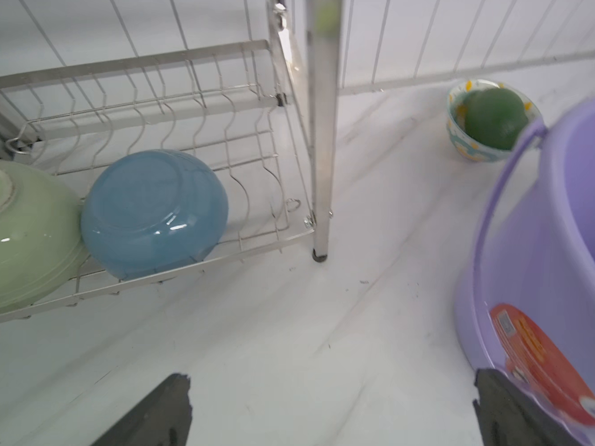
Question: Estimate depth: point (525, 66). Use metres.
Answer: 0.466

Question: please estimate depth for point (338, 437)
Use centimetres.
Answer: 23.7

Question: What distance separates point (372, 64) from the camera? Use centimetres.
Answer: 41.7

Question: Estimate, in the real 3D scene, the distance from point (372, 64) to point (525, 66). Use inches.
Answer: 11.1

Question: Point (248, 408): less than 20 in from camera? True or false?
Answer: true

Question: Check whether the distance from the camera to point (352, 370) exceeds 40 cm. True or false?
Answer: false

